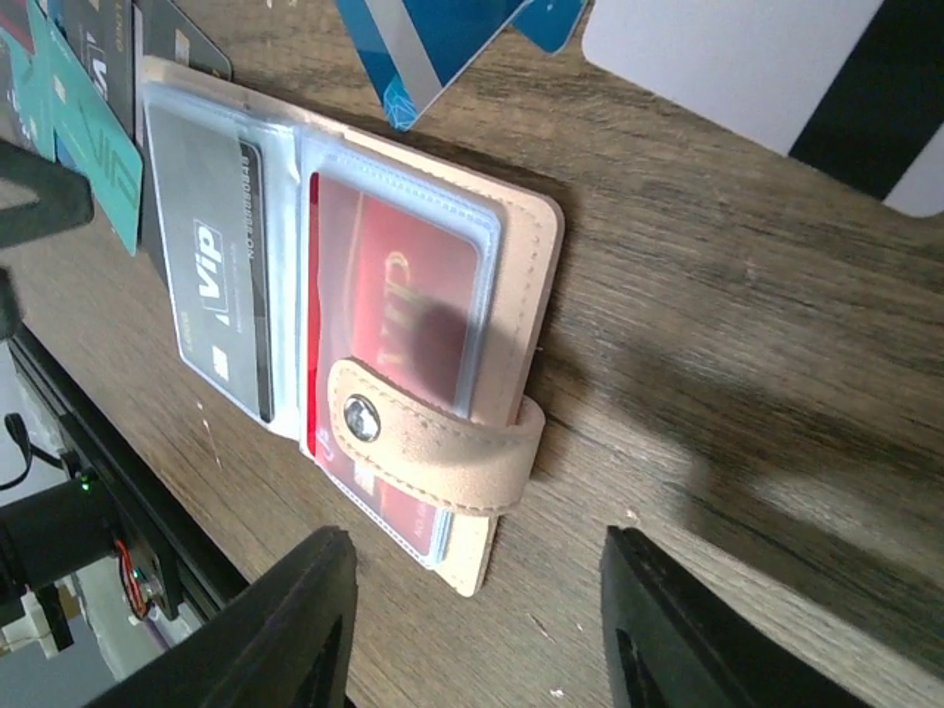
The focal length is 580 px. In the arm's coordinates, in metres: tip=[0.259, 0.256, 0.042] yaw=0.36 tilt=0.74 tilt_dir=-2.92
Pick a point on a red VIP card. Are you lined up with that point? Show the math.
Red VIP card: pixel (401, 317)
Going straight down, the gripper lands at: (578, 487)
Offset right in the picture ≈ -0.042 m
Offset up in the picture ≈ 0.028 m
Picture right, in the arm's axes = (cos(yaw), sin(yaw)) = (cos(0.36), sin(0.36)) = (0.936, 0.352)
Picture up, in the arm's axes = (-sin(yaw), cos(yaw)) = (-0.352, 0.936)
Move = offset right * picture right + offset up * picture up = -0.042 * (0.936, 0.352) + 0.028 * (-0.352, 0.936) = (-0.049, 0.011) m
Goal = tip + move = (0.259, 0.256) + (-0.049, 0.011) = (0.210, 0.267) m
Length of the move = sqrt((-0.049)^2 + 0.011^2) = 0.050 m
Lined up (within 0.02 m)? 0.050 >= 0.02, so no
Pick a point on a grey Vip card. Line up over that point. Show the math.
Grey Vip card: pixel (208, 173)
Going straight down, the gripper lands at: (578, 487)
Offset right in the picture ≈ -0.110 m
Offset up in the picture ≈ 0.057 m
Picture right, in the arm's axes = (cos(yaw), sin(yaw)) = (cos(0.36), sin(0.36)) = (0.936, 0.352)
Picture up, in the arm's axes = (-sin(yaw), cos(yaw)) = (-0.352, 0.936)
Move = offset right * picture right + offset up * picture up = -0.110 * (0.936, 0.352) + 0.057 * (-0.352, 0.936) = (-0.123, 0.015) m
Goal = tip + move = (0.259, 0.256) + (-0.123, 0.015) = (0.136, 0.271) m
Length of the move = sqrt((-0.123)^2 + 0.015^2) = 0.124 m
Lined up before moving (within 0.02 m)? 0.124 >= 0.02, so no
